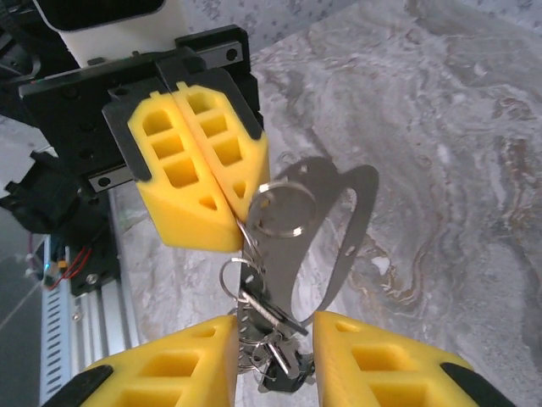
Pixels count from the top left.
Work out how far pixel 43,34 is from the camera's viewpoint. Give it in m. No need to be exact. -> About 0.20 m
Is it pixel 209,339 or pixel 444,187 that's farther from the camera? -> Pixel 444,187
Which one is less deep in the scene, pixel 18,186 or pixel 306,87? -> Pixel 18,186
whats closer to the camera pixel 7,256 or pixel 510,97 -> Pixel 510,97
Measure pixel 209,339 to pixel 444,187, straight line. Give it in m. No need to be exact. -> About 0.40 m
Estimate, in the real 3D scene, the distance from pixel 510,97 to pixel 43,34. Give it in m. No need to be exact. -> About 0.54 m
